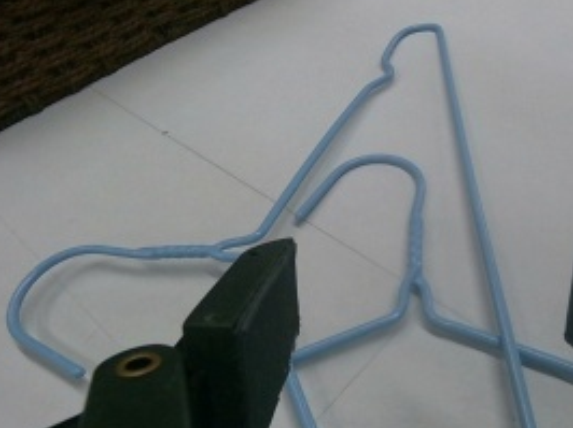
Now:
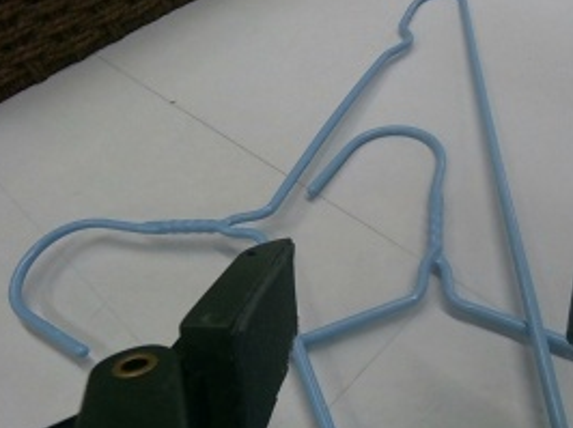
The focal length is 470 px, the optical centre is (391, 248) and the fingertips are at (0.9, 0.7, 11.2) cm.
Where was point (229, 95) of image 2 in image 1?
[219, 126]
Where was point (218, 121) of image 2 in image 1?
[209, 151]
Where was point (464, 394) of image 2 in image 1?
[442, 406]
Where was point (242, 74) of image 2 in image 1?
[232, 106]
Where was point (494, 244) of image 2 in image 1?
[470, 264]
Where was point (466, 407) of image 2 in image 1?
[444, 418]
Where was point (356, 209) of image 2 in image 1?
[341, 234]
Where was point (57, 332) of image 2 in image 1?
[53, 354]
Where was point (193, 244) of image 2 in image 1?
[185, 269]
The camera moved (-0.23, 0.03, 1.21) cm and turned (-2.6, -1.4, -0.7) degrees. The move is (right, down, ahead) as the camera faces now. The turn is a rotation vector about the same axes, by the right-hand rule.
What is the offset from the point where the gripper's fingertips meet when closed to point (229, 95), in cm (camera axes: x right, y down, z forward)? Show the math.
Match in image 1: (219, 126)
Lens distortion: small
Without the rotation = (219, 126) rotated by (2.6, 1.4, 0.7) degrees = (231, 102)
Disparity in y = 102 - 95 = 7 px, too small to triangulate
Depth ≈ 26.0 cm
Right of the camera = (x - centre x) * depth / focal length = (229 - 391) * 26.0 / 470 = -9.0 cm
Down from the camera = (y - centre y) * depth / focal length = (95 - 248) * 26.0 / 470 = -8.5 cm
From the fingertips = (right, down, depth) - fingertips = (-9.0, -8.5, 26.0) - (0.9, 0.7, 11.2) = (-9.9, -9.2, 14.8) cm
Between the fingers? no
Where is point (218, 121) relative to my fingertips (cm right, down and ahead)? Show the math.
Match in image 1: (209, 151)
Lens distortion: small
Without the rotation = (209, 151) rotated by (2.6, 1.4, 0.7) degrees = (222, 127)
Disparity in y = 127 - 121 = 6 px, too small to triangulate
Depth ≈ 24.7 cm
Right of the camera = (x - centre x) * depth / focal length = (218 - 391) * 24.7 / 470 = -9.1 cm
Down from the camera = (y - centre y) * depth / focal length = (121 - 248) * 24.7 / 470 = -6.7 cm
From the fingertips = (right, down, depth) - fingertips = (-9.1, -6.7, 24.7) - (0.9, 0.7, 11.2) = (-10.0, -7.4, 13.5) cm
Between the fingers? no
